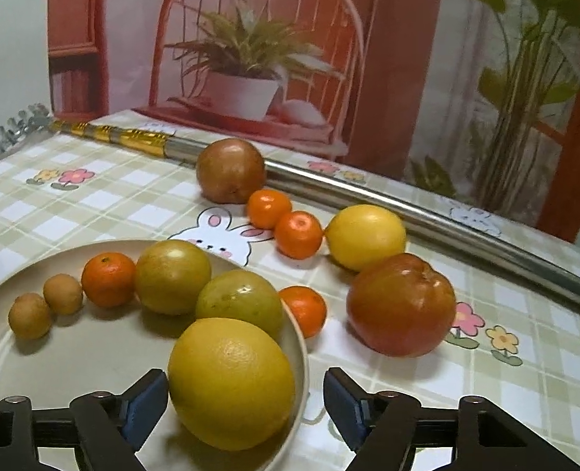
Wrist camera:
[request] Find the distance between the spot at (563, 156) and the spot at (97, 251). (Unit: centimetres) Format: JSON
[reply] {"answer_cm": 74.1}
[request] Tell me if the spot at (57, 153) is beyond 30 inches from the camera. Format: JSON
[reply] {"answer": false}
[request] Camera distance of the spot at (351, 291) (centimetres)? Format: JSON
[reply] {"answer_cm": 24.0}
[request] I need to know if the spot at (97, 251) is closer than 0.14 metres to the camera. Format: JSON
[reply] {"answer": false}
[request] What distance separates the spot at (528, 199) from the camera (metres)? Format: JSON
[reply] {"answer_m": 0.635}
